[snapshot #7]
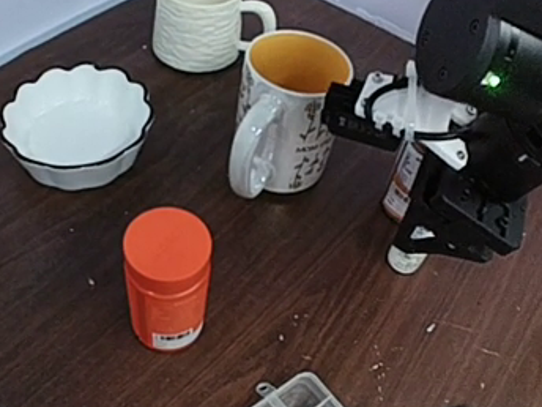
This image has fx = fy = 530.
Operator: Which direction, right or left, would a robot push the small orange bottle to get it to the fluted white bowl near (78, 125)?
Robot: left
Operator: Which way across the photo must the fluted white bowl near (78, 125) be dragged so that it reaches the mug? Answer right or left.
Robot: right
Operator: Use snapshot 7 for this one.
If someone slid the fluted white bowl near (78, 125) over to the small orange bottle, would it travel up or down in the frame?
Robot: down
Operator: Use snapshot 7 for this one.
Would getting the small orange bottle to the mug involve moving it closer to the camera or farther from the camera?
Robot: farther
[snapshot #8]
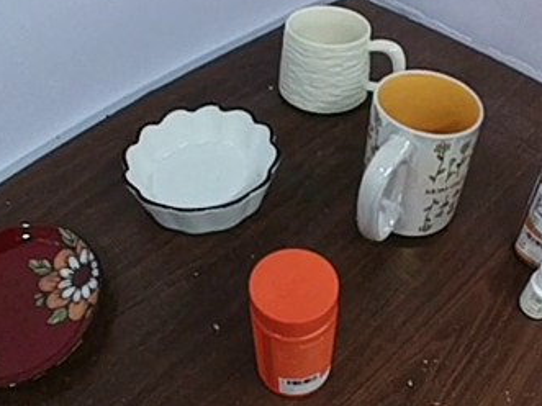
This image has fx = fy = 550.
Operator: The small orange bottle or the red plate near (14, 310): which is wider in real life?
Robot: red plate
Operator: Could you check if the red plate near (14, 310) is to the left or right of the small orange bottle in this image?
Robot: left
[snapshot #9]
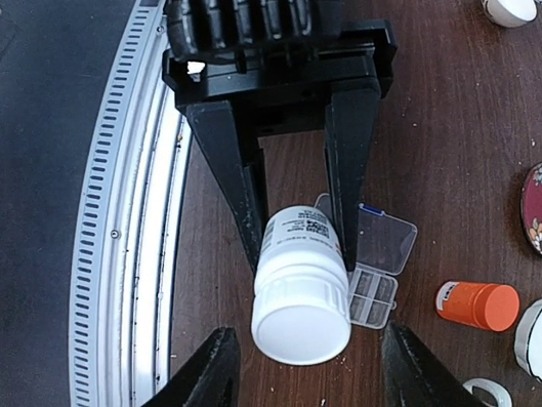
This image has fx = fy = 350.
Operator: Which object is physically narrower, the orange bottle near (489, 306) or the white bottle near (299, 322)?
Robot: white bottle
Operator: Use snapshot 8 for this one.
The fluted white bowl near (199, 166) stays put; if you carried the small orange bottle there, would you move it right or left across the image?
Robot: left
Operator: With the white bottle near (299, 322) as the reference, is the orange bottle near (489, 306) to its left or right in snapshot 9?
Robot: right
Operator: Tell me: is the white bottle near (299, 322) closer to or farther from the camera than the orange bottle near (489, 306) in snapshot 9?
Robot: closer
